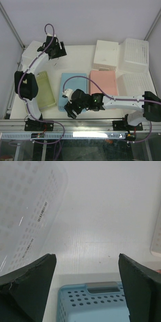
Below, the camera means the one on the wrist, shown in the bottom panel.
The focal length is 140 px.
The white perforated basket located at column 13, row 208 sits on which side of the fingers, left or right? Left
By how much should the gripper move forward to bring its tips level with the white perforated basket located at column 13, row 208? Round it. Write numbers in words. Six centimetres
